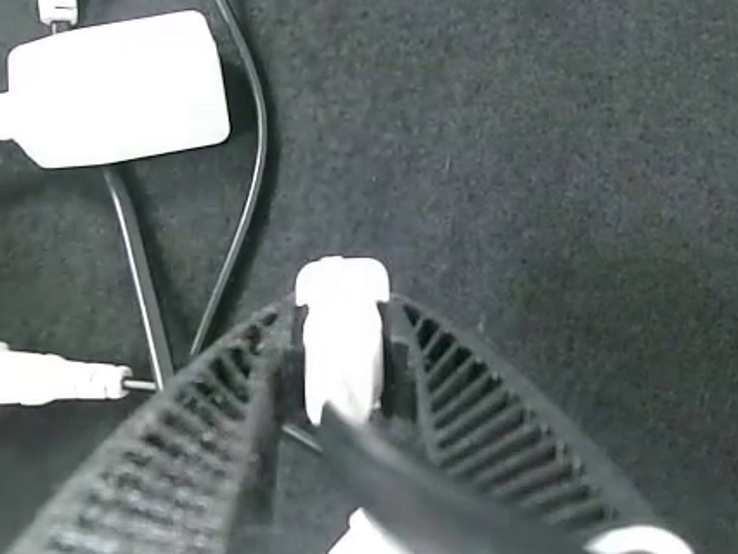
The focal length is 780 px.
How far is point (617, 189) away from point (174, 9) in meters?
0.129

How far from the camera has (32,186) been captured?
212 mm

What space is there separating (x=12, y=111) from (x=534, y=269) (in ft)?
0.416

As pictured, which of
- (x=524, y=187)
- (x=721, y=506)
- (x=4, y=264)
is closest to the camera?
(x=721, y=506)

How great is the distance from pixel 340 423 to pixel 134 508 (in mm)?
31

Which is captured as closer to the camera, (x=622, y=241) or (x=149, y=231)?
(x=622, y=241)

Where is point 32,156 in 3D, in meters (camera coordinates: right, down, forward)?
(-0.083, -0.030, 0.196)

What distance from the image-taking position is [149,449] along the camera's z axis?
0.097m

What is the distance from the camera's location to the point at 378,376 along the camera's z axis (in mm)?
122

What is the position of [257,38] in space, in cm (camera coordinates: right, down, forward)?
(-3.0, -6.4, 20.9)

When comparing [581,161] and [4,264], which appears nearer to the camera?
[581,161]

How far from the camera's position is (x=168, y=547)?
3.33 inches

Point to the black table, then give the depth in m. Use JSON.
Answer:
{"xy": [686, 161], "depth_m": 0.183}

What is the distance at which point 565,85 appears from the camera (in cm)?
19.2

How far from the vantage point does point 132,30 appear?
0.187m

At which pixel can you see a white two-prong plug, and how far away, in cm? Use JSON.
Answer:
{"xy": [342, 298], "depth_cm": 13.0}

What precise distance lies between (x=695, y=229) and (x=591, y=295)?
29 millimetres

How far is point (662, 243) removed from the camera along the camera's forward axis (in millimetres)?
180

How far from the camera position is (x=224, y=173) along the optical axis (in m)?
0.203
